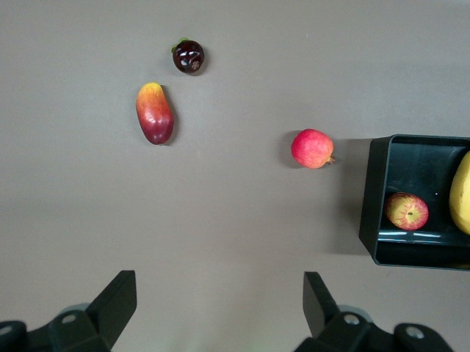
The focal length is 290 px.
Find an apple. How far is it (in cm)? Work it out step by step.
Position in the image: (407, 212)
Opposite edges: (398, 227), (414, 195)
Span in the image = sqrt((414 - 398)^2 + (227 - 195)^2) = 36 px
Real span ≈ 6.9 cm
Distance = focal length * real span / span in the image = 290 * 6.9 / 36 = 55.6 cm
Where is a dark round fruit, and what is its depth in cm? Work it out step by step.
Position in the image: (188, 53)
Opposite edges: (177, 44), (199, 67)
Span in the image = sqrt((199 - 177)^2 + (67 - 44)^2) = 32 px
Real span ≈ 5.8 cm
Distance = focal length * real span / span in the image = 290 * 5.8 / 32 = 52.6 cm
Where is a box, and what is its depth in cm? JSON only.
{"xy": [418, 165], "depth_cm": 58.8}
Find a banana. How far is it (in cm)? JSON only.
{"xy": [459, 198], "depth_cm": 53.9}
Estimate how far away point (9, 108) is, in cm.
61.2
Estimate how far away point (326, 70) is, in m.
0.568
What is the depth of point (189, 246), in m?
0.646
